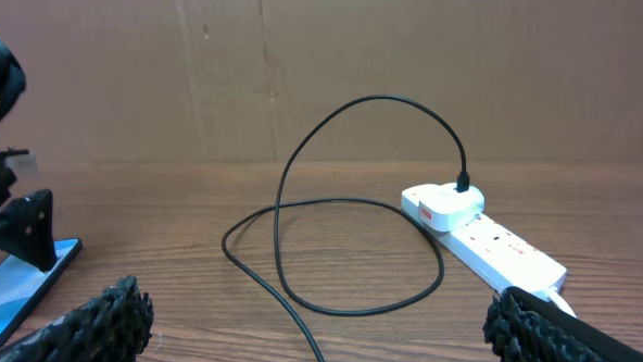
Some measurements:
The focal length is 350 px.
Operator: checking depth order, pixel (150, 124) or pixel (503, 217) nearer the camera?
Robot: Pixel (503, 217).
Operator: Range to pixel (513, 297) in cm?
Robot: ~8.9 cm.
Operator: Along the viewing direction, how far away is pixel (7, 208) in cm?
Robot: ~31.4 cm.
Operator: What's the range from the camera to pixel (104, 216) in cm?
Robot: ~51.2 cm.
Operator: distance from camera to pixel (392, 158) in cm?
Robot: ~62.2 cm.
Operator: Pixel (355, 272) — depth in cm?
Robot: ~37.0 cm.
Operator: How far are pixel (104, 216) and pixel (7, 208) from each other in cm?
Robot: ~20.3 cm.
